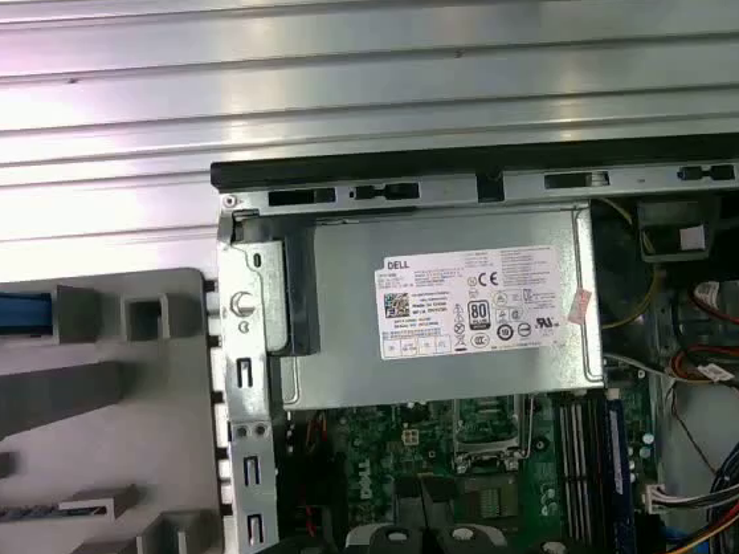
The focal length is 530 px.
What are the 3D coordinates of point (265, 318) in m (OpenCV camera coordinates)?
(-0.041, 0.016, 0.207)

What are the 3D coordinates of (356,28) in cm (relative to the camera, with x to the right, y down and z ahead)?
(-0.9, -18.4, 39.6)

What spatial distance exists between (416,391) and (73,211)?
1.000ft

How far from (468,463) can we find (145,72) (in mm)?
363

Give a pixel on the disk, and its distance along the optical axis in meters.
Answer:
(7, 314), 0.301 meters

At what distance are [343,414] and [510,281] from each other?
17.9cm

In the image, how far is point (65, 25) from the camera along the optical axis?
400mm

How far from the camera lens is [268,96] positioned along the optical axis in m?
0.393

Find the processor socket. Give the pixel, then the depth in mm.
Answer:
(486, 442), 350 mm

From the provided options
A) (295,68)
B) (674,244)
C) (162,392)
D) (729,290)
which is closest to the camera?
(729,290)

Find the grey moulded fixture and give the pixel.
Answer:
(88, 414)

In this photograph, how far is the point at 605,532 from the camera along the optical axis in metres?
0.336

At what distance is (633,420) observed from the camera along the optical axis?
348mm

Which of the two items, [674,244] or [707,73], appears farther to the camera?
[707,73]

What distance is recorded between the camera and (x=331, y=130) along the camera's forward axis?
390 millimetres

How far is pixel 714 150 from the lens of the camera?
0.693 ft

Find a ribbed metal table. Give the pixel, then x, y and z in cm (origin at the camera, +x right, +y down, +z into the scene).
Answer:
[366, 68], at (-0.2, -15.4, 39.4)

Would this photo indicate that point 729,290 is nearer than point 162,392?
Yes

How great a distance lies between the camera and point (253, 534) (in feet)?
0.649

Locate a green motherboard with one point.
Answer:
(391,453)

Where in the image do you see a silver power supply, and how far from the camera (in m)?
(344, 320), 0.219 m

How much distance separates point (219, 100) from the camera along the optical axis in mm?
393

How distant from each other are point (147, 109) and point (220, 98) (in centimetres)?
5.4
